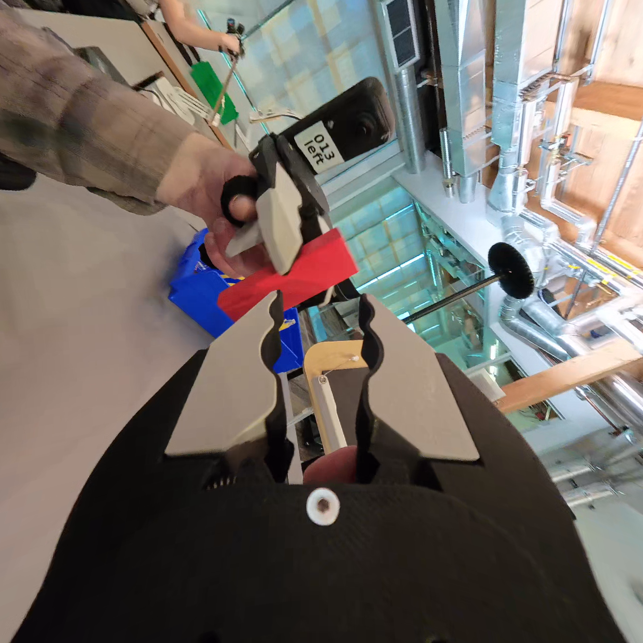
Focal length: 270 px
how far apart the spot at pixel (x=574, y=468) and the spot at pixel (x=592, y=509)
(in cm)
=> Best guess: 43.1 centimetres.
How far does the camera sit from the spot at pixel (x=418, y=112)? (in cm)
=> The camera is 404.9 centimetres from the spot at pixel (x=418, y=112).
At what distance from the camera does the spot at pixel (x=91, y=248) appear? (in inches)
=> That's 13.8 inches.
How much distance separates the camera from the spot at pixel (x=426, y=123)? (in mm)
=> About 4479 millimetres.
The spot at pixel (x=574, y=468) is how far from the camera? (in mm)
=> Depth: 3150 millimetres.
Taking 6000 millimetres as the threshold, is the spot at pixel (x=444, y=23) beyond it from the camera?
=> no
